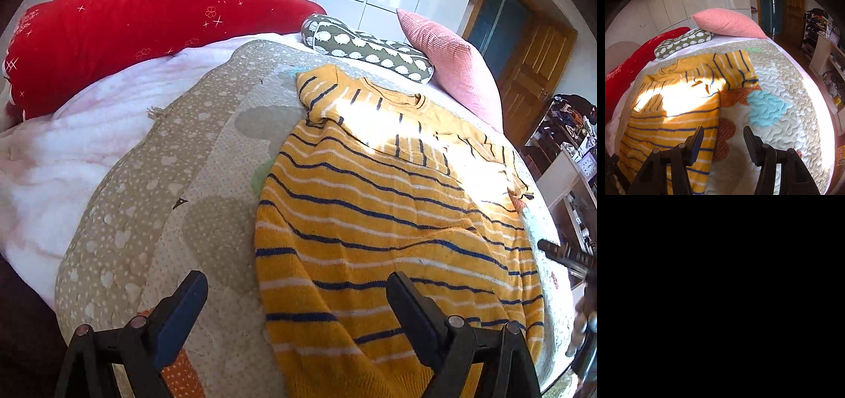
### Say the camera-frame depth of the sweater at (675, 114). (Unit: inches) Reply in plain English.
I'd estimate 8.6 inches.

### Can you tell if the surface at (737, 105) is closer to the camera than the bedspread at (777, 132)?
nope

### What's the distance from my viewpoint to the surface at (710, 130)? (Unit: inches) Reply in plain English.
The depth is 7.0 inches.

